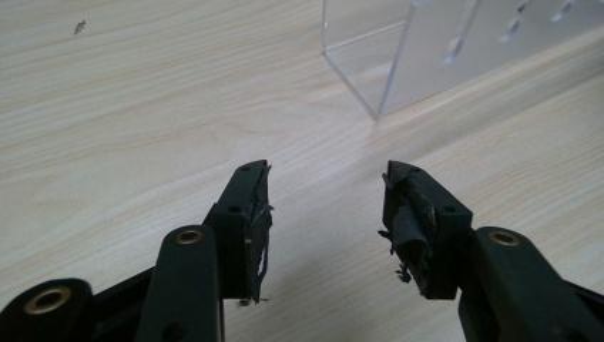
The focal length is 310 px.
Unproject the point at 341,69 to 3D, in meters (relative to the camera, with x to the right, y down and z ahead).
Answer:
(0.025, -0.066, 0.200)

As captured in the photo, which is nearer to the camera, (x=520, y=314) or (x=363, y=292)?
(x=520, y=314)

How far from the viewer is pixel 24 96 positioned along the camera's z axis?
0.192 m

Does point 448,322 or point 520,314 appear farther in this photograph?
point 448,322

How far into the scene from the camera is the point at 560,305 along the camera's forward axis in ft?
0.168

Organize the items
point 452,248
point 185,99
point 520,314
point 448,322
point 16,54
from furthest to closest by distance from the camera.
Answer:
point 16,54 → point 185,99 → point 448,322 → point 452,248 → point 520,314

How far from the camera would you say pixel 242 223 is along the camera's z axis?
7.3 cm

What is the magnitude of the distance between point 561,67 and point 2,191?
0.339 m

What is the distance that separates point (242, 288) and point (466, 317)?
5.4 cm

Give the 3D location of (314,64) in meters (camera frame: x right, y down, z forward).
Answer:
(0.008, -0.071, 0.205)

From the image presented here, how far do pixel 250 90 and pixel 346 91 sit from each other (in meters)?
0.060

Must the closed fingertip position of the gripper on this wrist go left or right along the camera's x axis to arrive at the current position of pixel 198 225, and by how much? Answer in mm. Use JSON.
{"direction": "left", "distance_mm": 34}

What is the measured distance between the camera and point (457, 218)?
0.073 metres

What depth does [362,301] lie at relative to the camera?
0.433 ft

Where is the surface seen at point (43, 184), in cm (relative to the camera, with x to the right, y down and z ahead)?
(-13.6, 0.7, 16.1)

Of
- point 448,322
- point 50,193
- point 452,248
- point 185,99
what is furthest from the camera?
point 185,99

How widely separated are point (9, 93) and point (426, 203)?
9.91 inches

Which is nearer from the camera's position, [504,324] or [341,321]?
[504,324]

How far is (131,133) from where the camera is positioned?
0.582 ft

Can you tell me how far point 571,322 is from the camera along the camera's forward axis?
48 millimetres

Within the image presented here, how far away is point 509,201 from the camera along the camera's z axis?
0.155 m

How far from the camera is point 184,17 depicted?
0.759 feet

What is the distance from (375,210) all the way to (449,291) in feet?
0.244

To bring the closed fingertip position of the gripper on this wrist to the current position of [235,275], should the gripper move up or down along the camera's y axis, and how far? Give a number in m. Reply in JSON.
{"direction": "down", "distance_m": 0.019}

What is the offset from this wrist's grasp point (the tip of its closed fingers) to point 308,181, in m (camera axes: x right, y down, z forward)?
(-0.006, -0.002, 0.048)

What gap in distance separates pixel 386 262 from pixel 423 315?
25 millimetres

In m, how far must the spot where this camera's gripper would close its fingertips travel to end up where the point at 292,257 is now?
0.045
